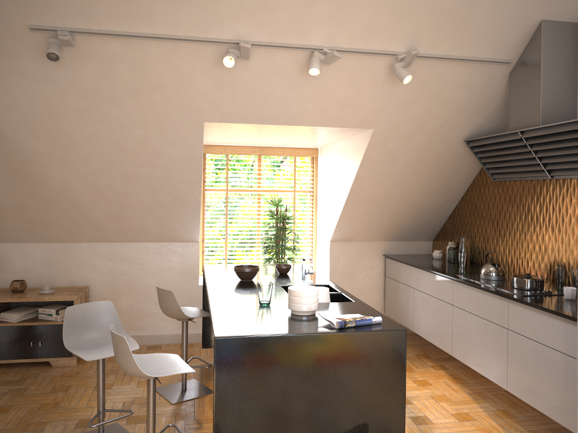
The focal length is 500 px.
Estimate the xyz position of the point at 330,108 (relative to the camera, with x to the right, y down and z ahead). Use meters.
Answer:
(0.34, -0.71, 4.10)

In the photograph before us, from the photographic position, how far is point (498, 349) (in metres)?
3.64

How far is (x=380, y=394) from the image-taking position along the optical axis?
2.59 metres

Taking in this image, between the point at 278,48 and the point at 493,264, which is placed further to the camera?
the point at 493,264

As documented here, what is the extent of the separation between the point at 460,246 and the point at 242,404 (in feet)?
11.0

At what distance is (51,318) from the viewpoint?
181 inches

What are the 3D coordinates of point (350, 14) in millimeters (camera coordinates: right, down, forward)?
(426, -1249, 3449)

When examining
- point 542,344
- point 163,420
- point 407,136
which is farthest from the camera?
point 407,136

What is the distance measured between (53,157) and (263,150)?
2.51 m

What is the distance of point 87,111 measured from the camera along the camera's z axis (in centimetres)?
385

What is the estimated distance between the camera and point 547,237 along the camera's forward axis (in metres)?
4.01

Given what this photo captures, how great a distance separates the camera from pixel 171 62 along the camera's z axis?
11.8 ft

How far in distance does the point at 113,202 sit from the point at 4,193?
0.93m

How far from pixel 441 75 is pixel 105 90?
102 inches

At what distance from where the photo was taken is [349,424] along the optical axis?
8.40ft

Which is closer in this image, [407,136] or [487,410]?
[487,410]

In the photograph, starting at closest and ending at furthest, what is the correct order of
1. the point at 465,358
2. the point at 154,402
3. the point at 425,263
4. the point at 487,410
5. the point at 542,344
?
the point at 154,402, the point at 542,344, the point at 487,410, the point at 465,358, the point at 425,263

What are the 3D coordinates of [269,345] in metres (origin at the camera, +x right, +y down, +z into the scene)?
(-0.10, 0.75, 2.48)

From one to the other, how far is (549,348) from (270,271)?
7.46ft

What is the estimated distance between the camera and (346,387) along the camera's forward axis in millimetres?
2557

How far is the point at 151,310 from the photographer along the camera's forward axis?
209 inches

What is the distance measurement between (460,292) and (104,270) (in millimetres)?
3509

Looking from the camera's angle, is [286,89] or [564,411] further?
[286,89]
